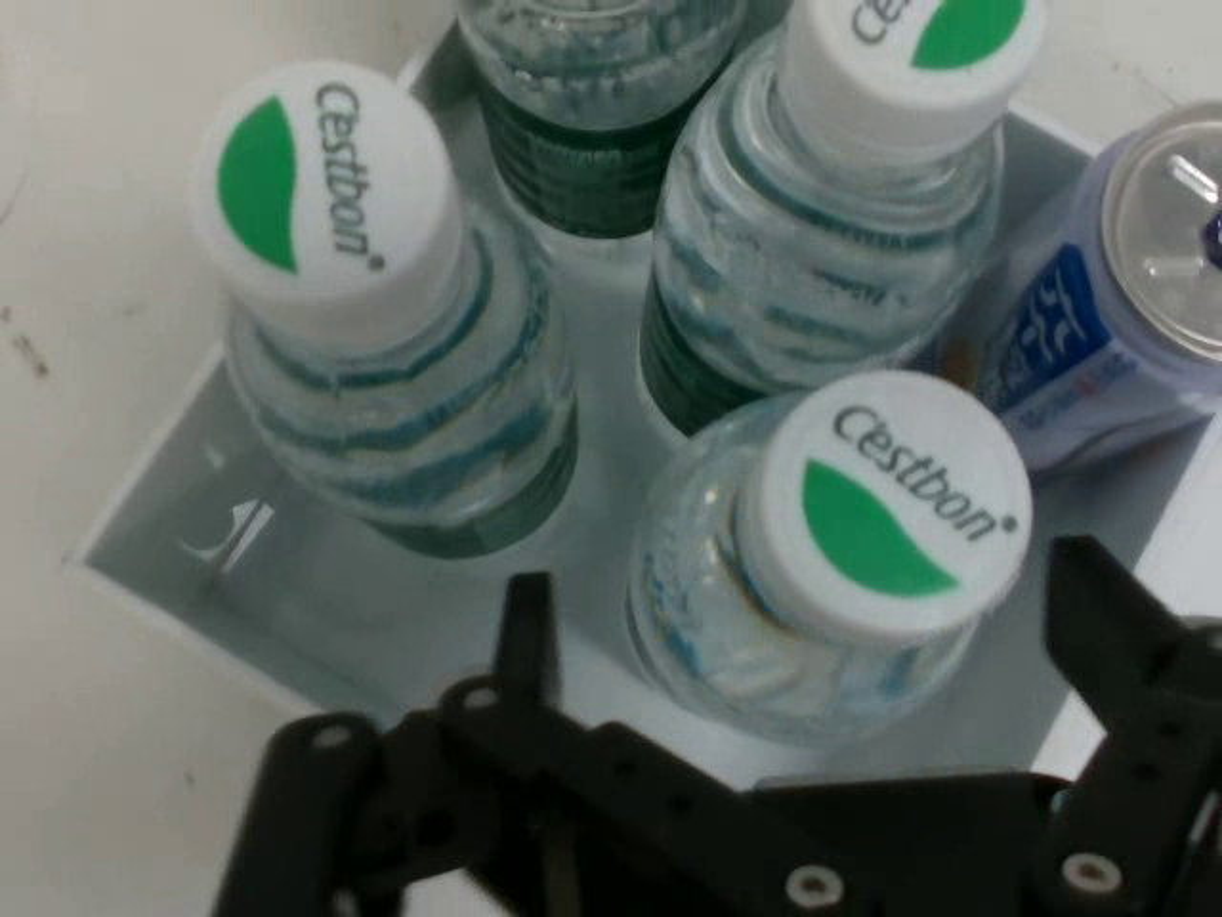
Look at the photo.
Quick check: width of the white cap seen at [325, 190]? A rough figure will do.

about 3 centimetres

Checking: how far is the white cap seen at [325, 190] from my camera right now? A rough figure will do.

about 14 centimetres

Depth reading at the can seen at [1096, 362]? A rough figure will do.

about 21 centimetres

